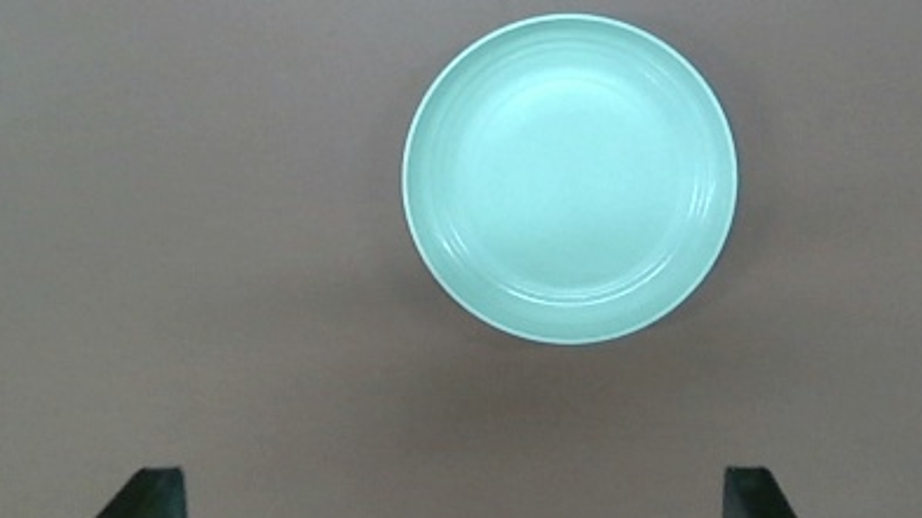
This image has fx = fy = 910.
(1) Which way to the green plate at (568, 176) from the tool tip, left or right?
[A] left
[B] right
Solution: [B]
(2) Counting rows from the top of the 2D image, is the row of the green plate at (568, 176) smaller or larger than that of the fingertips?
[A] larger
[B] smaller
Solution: [B]
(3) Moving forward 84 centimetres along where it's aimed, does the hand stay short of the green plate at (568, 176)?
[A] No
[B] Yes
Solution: [A]
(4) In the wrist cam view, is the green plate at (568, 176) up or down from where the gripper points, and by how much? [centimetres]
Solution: Up 0.7 centimetres.
